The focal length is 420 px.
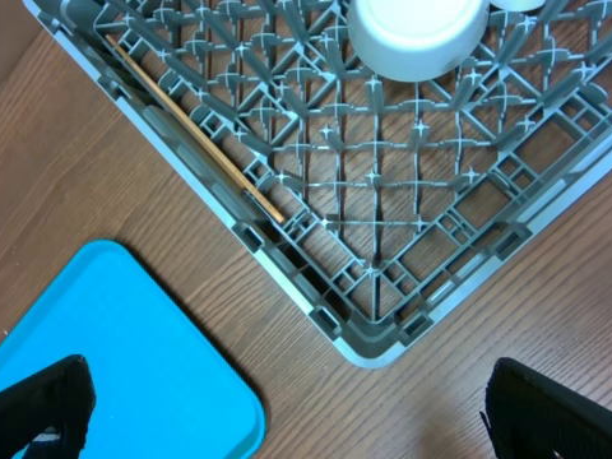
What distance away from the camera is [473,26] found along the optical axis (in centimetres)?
31.9

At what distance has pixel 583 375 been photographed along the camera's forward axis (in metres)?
0.385

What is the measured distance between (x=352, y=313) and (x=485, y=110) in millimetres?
226

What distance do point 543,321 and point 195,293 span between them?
1.155 ft

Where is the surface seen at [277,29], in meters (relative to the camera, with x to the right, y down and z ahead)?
(-0.030, -0.209, 0.429)

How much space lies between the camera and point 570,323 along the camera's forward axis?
386 millimetres

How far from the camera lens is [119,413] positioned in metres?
0.485

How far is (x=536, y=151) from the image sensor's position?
385mm

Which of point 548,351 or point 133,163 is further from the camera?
point 133,163

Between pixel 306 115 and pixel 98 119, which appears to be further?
pixel 98 119

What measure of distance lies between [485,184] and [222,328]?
0.308m

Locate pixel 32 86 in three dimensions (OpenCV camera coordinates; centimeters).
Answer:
(-34.4, -18.1, 50.1)

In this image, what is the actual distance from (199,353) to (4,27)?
1.456 ft

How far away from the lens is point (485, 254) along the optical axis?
0.318 meters

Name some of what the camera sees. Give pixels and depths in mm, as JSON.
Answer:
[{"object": "white cup", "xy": [416, 31], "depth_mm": 317}]

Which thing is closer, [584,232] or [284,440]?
[584,232]

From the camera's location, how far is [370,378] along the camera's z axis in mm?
425

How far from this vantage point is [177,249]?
466 mm
